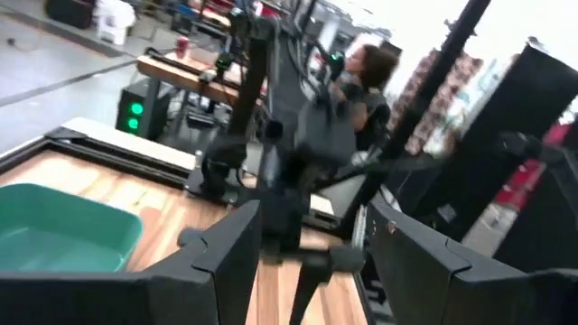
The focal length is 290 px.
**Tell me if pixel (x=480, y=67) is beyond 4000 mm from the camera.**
No.

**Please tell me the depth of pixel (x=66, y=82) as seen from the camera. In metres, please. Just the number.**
2.982

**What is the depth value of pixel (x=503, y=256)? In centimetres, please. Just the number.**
196.0

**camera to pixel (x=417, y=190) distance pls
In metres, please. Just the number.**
2.764

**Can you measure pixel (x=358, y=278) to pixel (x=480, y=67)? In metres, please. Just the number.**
2.989

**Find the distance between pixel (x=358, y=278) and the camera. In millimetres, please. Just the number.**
670

